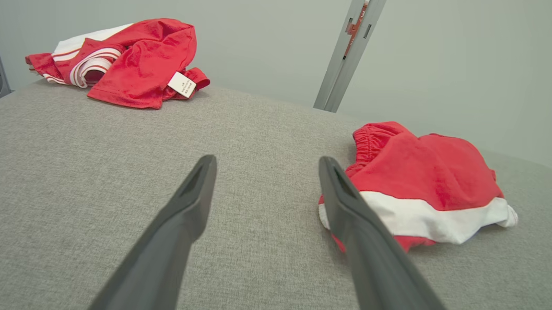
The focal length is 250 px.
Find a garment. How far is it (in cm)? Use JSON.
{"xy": [423, 178], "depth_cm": 23.3}
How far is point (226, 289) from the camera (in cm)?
17.1
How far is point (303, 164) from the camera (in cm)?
29.1
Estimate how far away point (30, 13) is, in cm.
66.0
